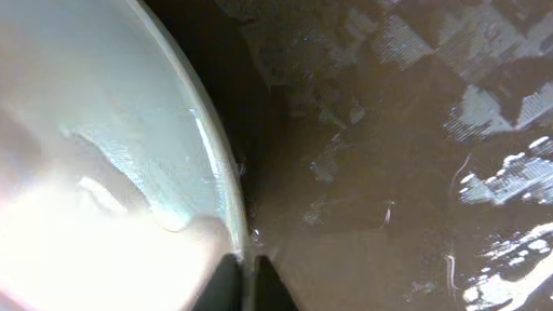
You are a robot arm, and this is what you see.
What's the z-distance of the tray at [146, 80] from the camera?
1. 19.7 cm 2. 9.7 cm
2
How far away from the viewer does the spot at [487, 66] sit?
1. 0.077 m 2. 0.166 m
1
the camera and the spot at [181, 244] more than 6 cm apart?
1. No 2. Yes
2
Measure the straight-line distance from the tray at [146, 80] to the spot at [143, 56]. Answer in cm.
0.7 cm
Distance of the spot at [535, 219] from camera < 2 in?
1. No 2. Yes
1
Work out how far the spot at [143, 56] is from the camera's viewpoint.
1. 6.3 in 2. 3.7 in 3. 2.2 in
2
